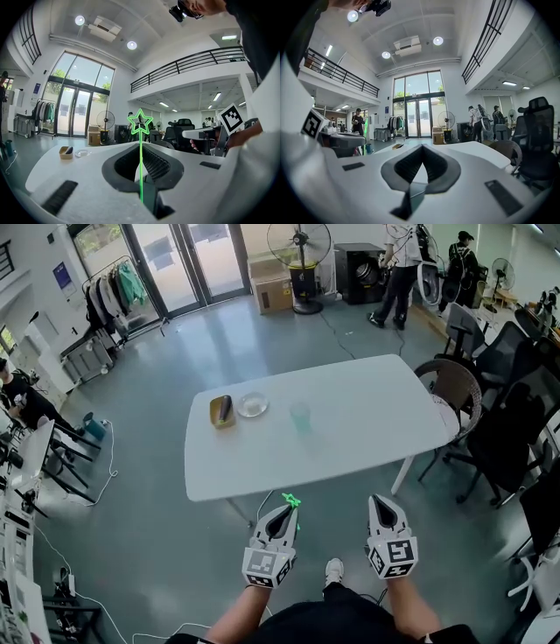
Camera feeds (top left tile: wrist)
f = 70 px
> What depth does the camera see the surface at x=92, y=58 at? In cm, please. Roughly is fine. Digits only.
295
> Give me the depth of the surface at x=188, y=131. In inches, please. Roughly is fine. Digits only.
8
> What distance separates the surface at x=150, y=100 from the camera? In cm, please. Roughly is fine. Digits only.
489
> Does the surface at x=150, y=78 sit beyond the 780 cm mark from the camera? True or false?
false
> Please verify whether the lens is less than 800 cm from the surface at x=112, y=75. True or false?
true
